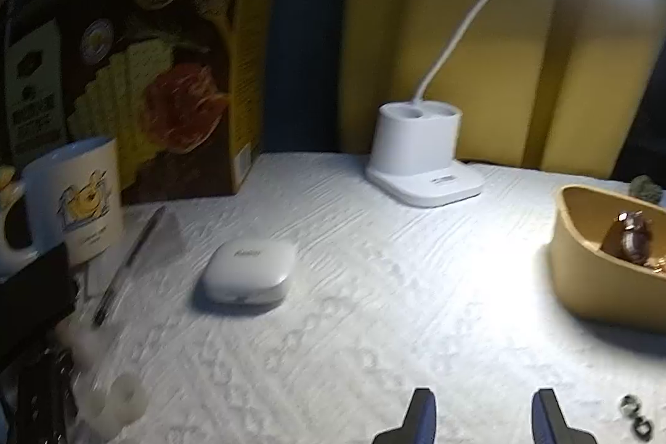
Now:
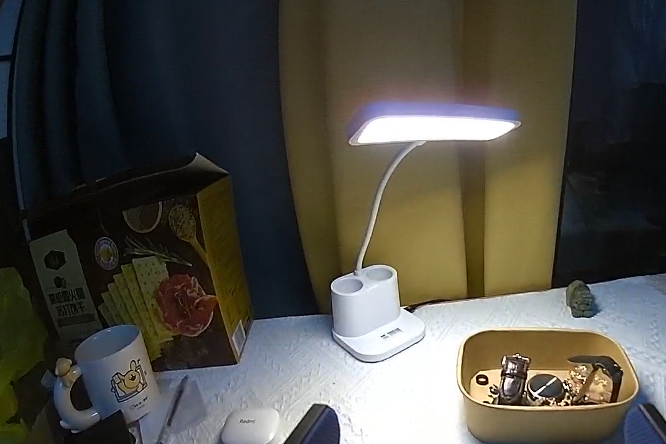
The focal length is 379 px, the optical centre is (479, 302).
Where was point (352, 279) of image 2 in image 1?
[408, 107]
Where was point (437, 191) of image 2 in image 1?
[521, 39]
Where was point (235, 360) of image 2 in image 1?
[232, 190]
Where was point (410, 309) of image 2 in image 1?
[463, 162]
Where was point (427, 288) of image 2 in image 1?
[482, 146]
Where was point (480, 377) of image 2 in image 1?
hidden
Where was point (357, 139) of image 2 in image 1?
out of view
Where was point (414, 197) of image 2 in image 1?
[496, 37]
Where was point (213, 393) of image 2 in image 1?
[197, 226]
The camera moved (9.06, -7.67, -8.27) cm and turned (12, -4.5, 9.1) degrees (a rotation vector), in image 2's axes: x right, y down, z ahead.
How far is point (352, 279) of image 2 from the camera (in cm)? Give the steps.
Match in image 1: (408, 107)
Lens distortion: too large to triangulate
Estimated depth ≈ 45.1 cm
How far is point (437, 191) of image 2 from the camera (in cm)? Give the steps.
Match in image 1: (521, 39)
Lens distortion: too large to triangulate
Estimated depth ≈ 47.9 cm
